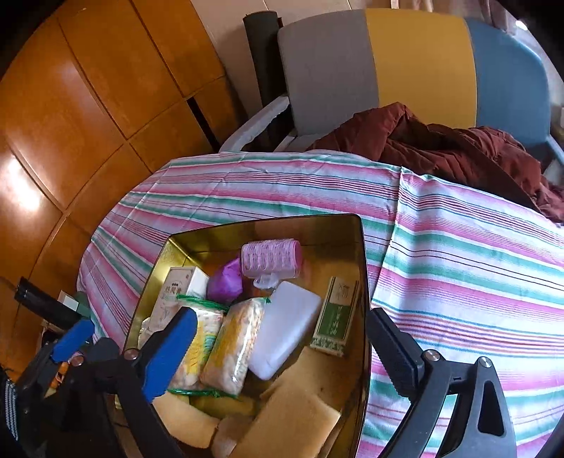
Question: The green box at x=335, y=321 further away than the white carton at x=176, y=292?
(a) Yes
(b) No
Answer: (b) No

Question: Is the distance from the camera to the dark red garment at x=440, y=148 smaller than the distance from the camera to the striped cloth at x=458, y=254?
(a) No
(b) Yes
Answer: (a) No

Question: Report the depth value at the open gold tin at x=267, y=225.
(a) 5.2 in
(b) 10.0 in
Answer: (b) 10.0 in

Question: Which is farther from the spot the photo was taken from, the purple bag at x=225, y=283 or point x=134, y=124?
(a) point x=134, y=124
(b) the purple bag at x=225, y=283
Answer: (a) point x=134, y=124

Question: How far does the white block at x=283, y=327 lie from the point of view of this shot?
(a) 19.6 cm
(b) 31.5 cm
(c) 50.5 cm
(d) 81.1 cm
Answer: (a) 19.6 cm

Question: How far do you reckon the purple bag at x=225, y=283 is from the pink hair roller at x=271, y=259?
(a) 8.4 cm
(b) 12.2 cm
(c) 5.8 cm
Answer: (c) 5.8 cm

